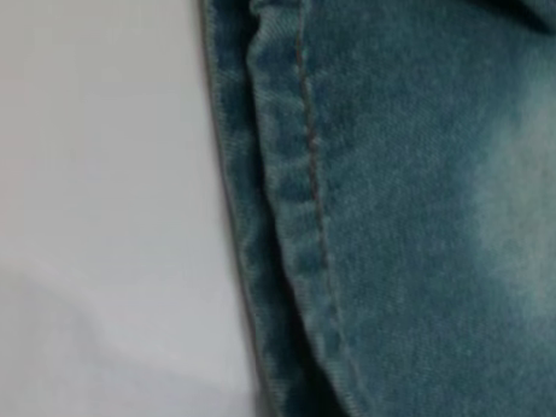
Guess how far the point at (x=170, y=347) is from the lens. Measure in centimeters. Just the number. 15
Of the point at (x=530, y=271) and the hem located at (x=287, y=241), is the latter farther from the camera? Nope.
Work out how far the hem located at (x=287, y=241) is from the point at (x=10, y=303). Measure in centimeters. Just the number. 6
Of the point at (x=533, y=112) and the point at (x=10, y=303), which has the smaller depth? point at (x=10, y=303)
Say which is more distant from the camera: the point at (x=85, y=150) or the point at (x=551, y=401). point at (x=551, y=401)
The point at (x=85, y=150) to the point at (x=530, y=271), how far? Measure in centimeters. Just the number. 16
